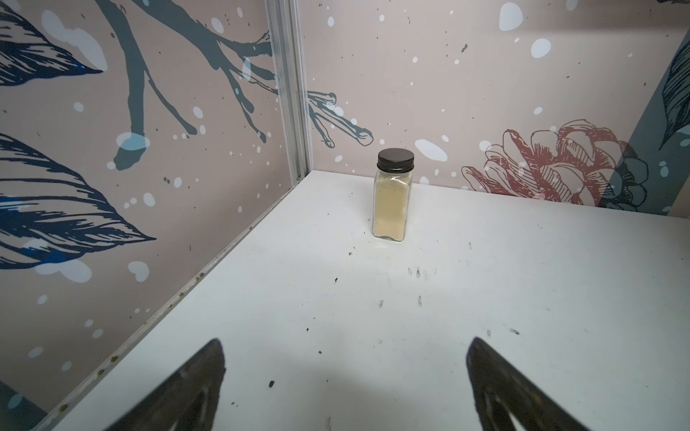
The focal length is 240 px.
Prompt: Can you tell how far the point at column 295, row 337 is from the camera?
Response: It's roughly 0.221m from the lens.

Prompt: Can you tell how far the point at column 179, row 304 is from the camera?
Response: It's roughly 0.252m from the lens.

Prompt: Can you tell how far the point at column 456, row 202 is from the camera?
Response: It's roughly 0.401m from the lens.

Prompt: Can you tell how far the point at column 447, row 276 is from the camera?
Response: It's roughly 0.275m from the lens.

